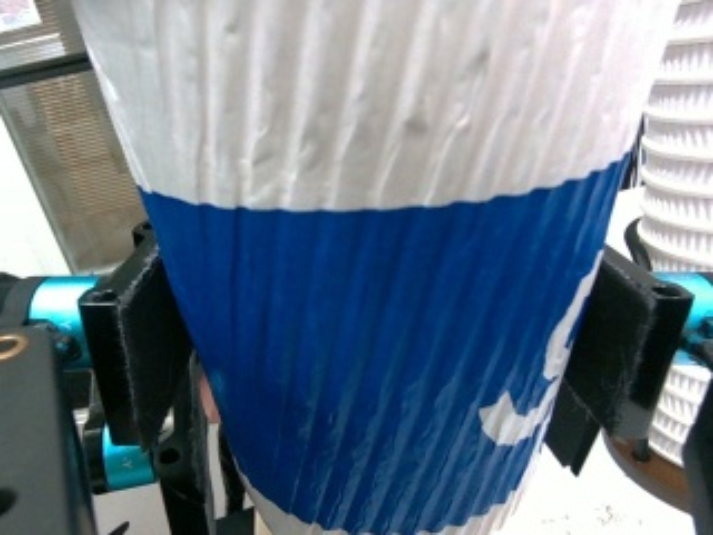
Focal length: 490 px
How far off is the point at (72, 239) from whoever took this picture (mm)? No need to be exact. approx. 2321 millimeters
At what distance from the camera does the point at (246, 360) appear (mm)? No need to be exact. approx. 68 millimeters
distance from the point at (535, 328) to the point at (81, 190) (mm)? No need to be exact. approx. 2598 millimeters
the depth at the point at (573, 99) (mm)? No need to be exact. approx. 55 millimeters
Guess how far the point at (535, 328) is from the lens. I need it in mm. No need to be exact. approx. 71 millimeters
